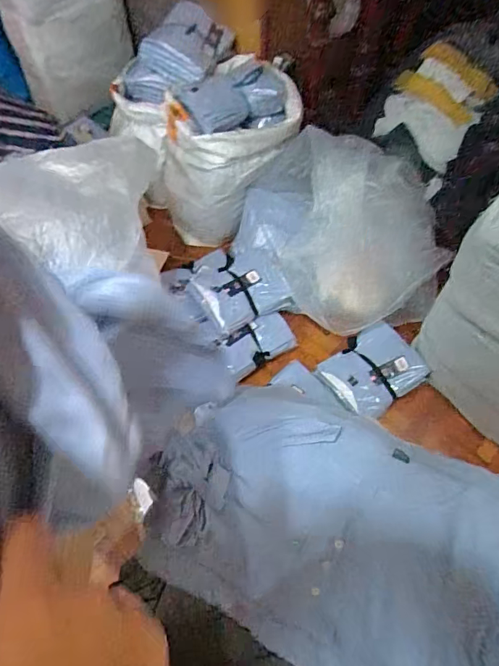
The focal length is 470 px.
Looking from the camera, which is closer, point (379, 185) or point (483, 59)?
point (379, 185)

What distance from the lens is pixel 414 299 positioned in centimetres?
131.8

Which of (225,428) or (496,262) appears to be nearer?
(225,428)

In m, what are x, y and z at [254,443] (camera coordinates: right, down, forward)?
(0.008, 0.162, 0.684)

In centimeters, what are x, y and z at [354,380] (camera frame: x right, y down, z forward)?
(29.1, 13.1, 129.8)

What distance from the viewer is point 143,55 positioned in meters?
1.445

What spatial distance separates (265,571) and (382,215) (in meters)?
0.973

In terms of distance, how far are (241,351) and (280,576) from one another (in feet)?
2.601

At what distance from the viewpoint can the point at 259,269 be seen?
4.585 feet

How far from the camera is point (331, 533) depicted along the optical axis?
63.2cm

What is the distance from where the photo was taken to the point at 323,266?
54.52 inches

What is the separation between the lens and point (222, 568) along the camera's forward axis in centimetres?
63.9

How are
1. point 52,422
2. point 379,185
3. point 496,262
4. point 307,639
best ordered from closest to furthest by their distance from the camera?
point 52,422 → point 307,639 → point 496,262 → point 379,185

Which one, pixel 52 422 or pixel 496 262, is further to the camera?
pixel 496 262

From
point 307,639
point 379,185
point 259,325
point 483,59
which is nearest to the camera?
point 307,639

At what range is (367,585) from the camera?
602 mm

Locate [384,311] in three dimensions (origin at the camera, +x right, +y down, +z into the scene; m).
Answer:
(0.387, -0.061, 1.339)

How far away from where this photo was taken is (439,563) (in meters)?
0.596

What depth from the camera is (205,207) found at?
149.4 centimetres

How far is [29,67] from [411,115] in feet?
4.520

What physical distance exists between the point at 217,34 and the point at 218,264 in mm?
671

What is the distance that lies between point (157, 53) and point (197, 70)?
0.460 ft

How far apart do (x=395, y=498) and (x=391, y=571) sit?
3.61 inches
